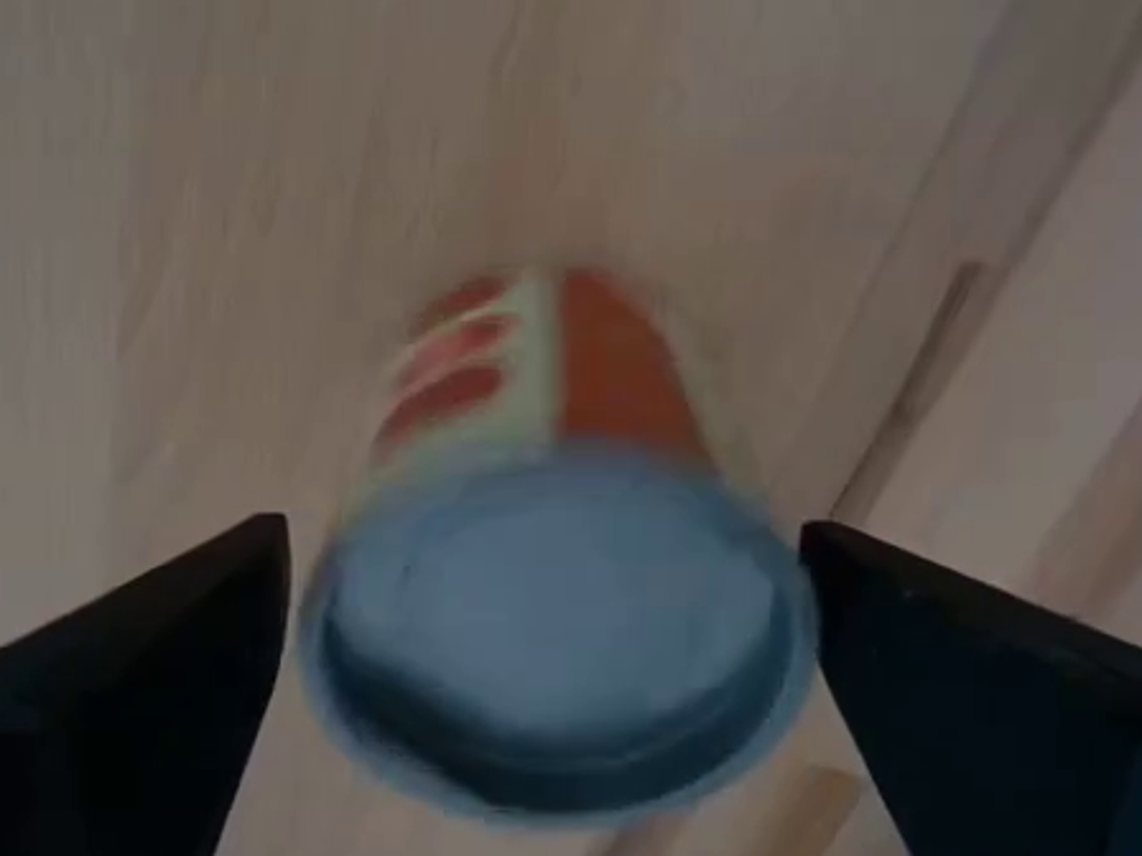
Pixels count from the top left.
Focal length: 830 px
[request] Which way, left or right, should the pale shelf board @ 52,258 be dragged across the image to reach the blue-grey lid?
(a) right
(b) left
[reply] (a)
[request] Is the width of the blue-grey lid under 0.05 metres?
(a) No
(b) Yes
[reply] (a)
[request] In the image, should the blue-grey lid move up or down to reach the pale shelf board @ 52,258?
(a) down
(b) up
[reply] (b)
